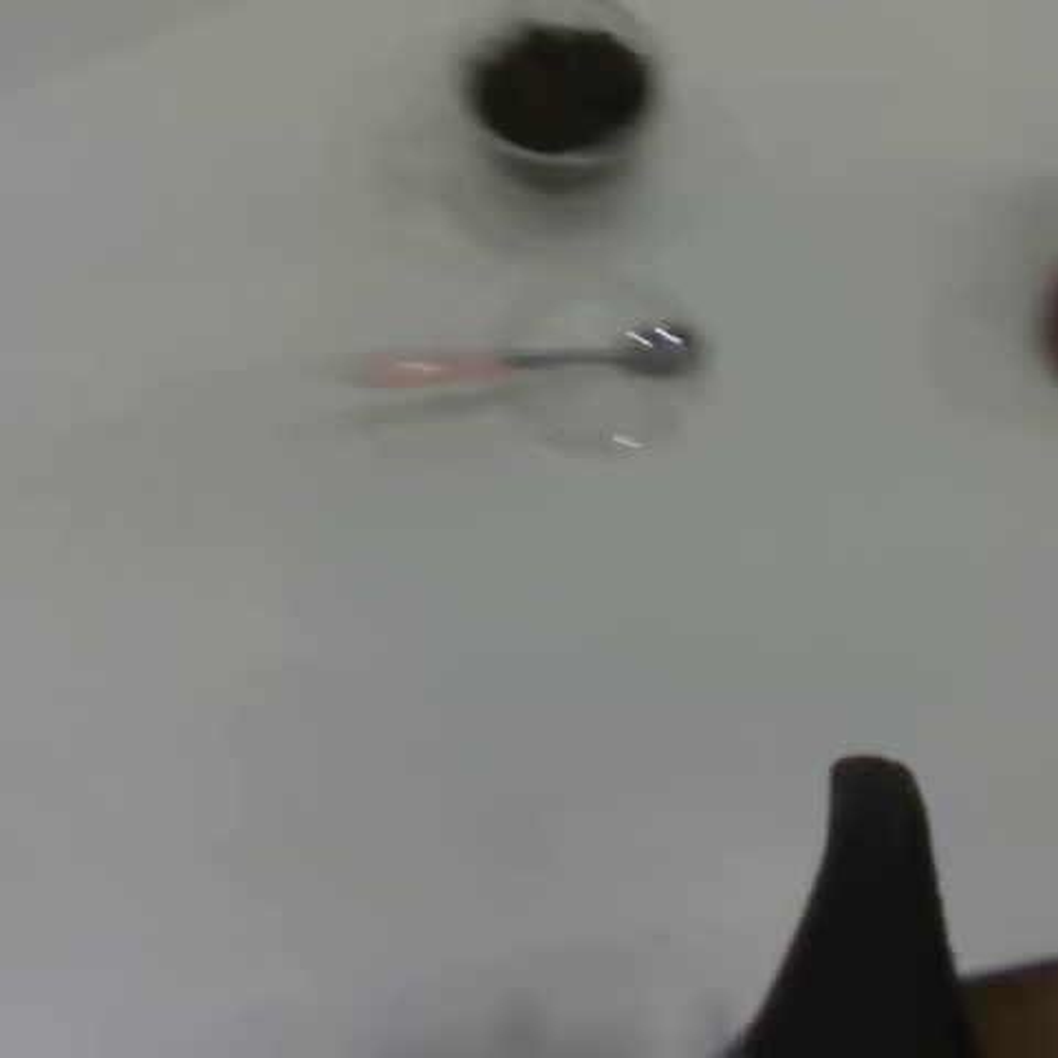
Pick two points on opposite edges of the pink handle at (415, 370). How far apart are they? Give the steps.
Real size ~ 6.1 cm
Edge pixels: (364, 370), (508, 370)
Size in the image = 508 - 364 = 144 px
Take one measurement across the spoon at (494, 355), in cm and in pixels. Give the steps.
Real size ~ 14.1 cm
Edge pixels: (379, 361), (700, 347)
Size in the image = sqrt((700 - 379)**2 + (361 - 347)**2) = 321 px
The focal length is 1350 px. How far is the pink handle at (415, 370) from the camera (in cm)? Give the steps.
Distance from the camera = focal length * real size / size in the image = 1350 * 6.1 / 144 = 57.2 cm
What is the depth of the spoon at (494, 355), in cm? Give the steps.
Distance from the camera = focal length * real size / size in the image = 1350 * 14.1 / 321 = 59.3 cm
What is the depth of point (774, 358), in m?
0.60
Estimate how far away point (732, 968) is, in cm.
52.0
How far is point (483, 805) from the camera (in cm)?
53.1
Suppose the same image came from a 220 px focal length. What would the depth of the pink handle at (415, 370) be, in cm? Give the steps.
Distance from the camera = focal length * real size / size in the image = 220 * 6.1 / 144 = 9.3 cm
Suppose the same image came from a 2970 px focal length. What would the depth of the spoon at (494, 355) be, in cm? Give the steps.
Distance from the camera = focal length * real size / size in the image = 2970 * 14.1 / 321 = 130.5 cm
